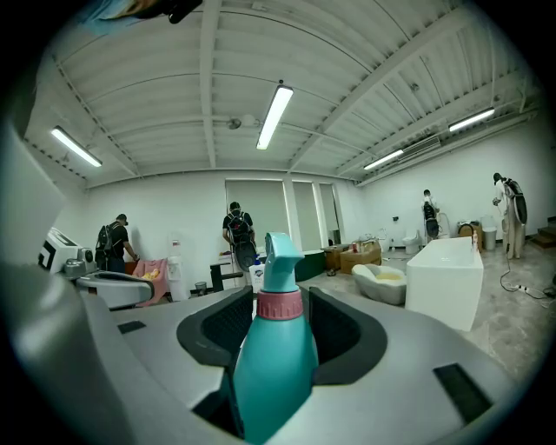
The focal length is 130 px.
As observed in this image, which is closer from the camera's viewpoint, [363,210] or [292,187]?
[292,187]

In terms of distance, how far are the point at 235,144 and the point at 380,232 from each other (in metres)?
4.812

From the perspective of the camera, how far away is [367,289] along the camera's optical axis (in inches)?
57.31

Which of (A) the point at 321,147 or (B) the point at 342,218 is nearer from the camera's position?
(A) the point at 321,147

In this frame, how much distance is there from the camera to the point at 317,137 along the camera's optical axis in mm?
2222

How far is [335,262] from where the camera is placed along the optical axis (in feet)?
9.374

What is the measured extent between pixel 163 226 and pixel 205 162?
1.702 metres

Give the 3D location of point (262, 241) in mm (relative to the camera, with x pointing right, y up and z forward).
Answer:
(-432, -430, 3163)

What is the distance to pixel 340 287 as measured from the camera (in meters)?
2.056

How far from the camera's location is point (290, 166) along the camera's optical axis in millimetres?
3318

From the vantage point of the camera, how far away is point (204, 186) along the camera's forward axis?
8.921 feet

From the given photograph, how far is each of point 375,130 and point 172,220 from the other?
188.65 inches

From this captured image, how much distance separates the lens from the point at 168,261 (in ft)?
6.366

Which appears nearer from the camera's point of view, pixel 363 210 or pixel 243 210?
pixel 243 210

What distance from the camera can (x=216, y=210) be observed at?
9.087ft

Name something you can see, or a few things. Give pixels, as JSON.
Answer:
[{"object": "teal spray bottle", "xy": [270, 348]}]

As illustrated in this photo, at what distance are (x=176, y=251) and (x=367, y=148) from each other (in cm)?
499.4

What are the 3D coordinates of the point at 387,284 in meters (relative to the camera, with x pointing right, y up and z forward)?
(1.259, -0.722, 1.215)
